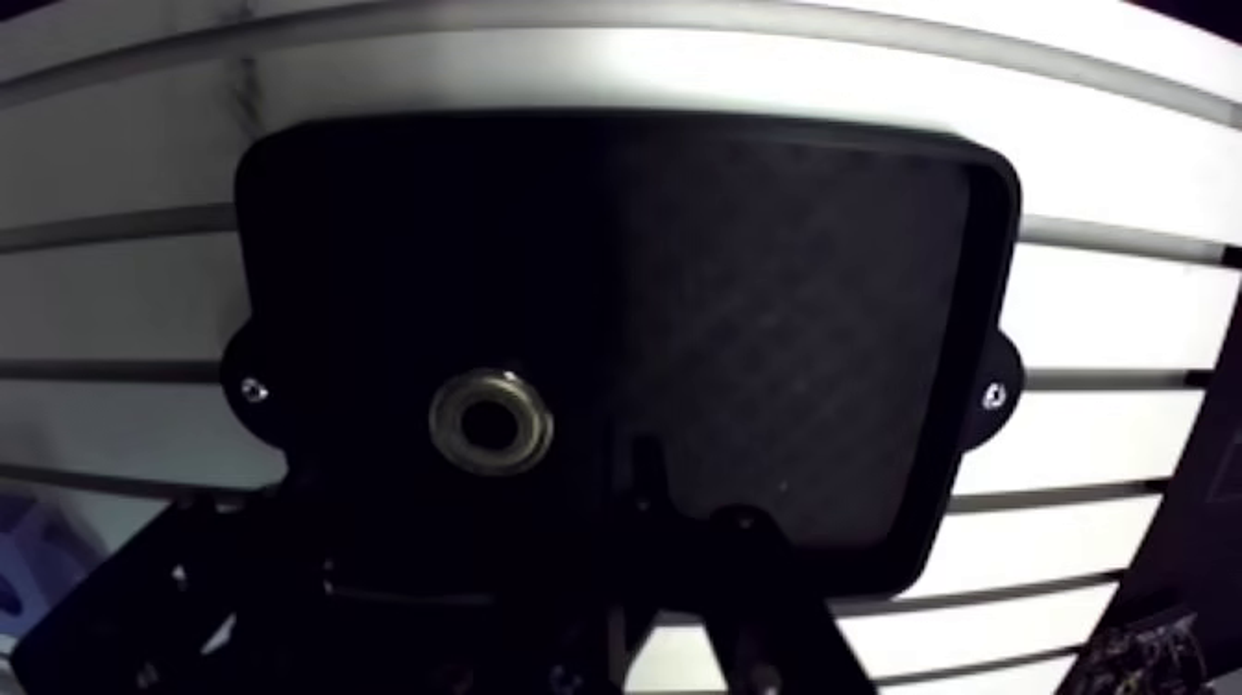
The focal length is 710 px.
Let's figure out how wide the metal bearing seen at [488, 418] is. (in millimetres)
34mm wide.
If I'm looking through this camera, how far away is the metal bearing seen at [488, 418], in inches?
The camera is 7.7in from the metal bearing seen at [488, 418].
